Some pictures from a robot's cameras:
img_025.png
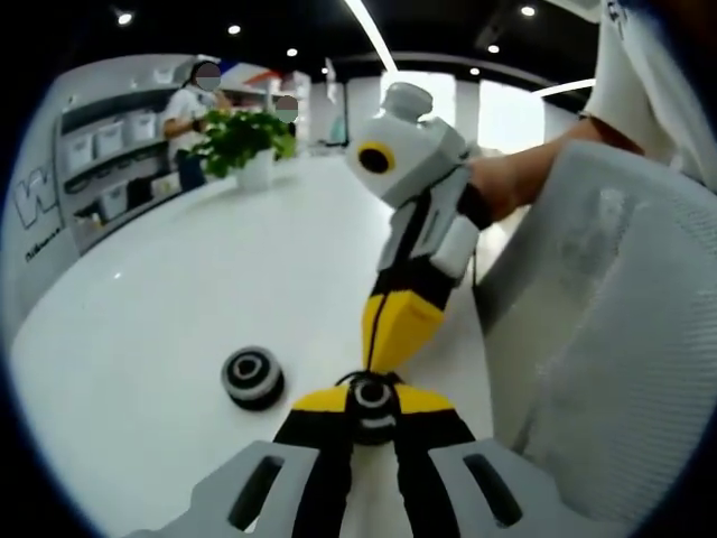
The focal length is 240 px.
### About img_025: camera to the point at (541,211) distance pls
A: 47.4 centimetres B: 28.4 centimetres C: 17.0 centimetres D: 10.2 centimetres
C: 17.0 centimetres

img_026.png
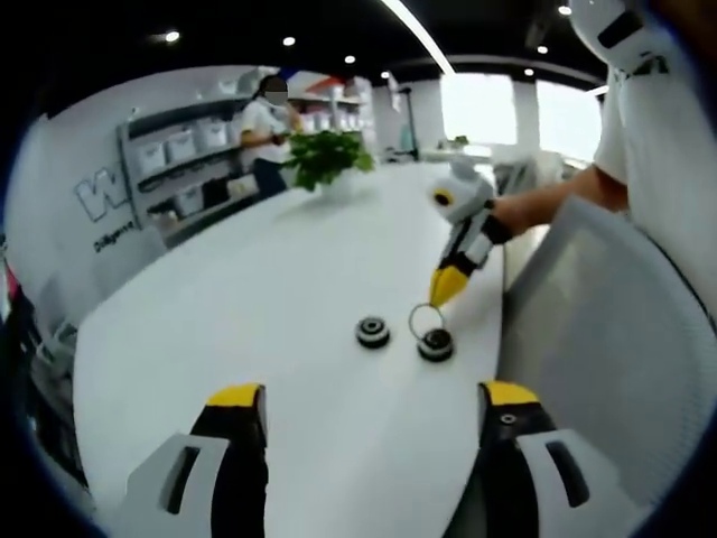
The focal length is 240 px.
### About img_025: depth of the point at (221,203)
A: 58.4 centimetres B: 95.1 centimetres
A: 58.4 centimetres

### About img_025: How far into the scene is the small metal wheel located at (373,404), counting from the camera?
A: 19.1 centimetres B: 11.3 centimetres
B: 11.3 centimetres

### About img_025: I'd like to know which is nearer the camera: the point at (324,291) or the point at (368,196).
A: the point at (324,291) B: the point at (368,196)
A: the point at (324,291)

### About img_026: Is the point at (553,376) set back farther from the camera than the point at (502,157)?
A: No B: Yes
A: No

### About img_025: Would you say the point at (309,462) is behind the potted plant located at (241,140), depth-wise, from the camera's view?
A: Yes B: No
B: No

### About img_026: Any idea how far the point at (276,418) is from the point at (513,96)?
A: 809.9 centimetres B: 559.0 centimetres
B: 559.0 centimetres

